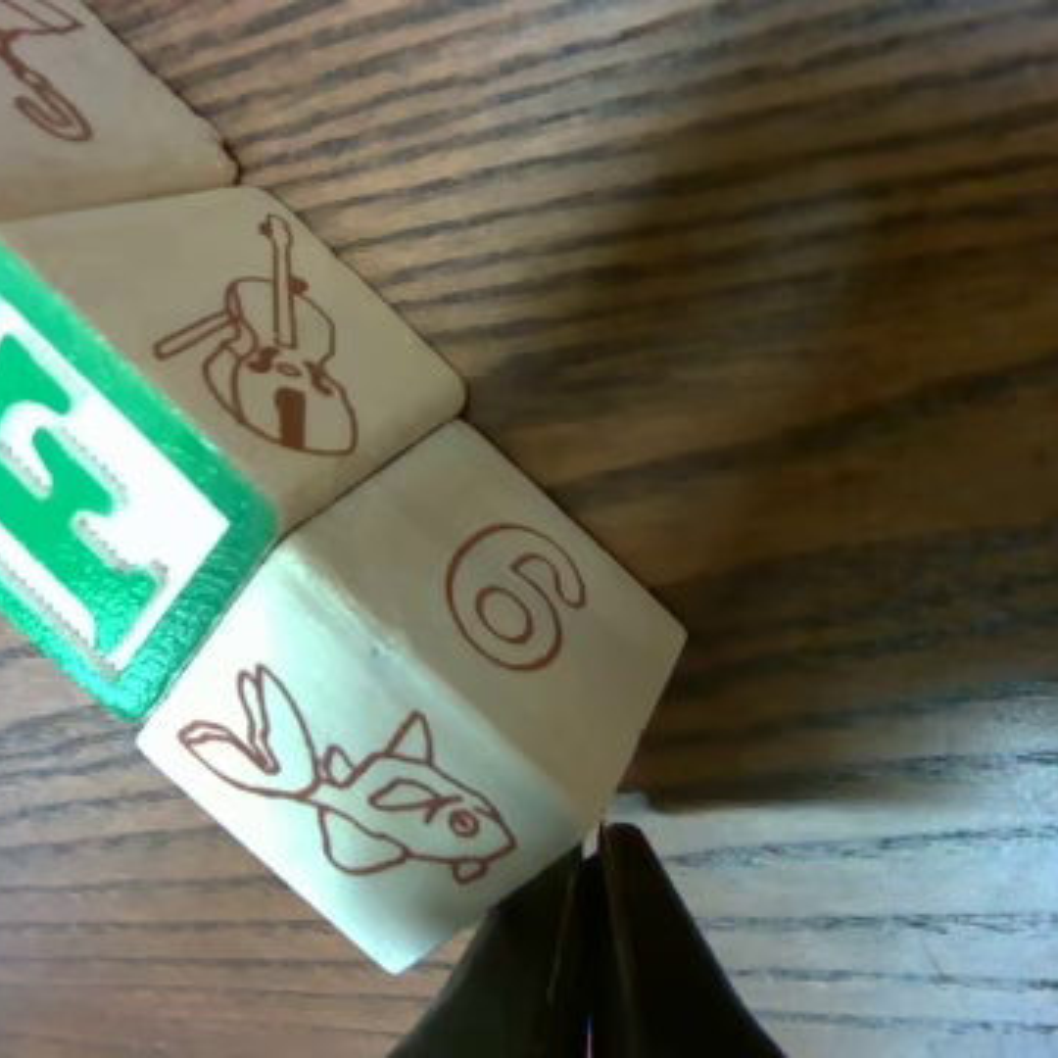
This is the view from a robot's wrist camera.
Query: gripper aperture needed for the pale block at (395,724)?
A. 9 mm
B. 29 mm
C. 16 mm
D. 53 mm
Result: B. 29 mm
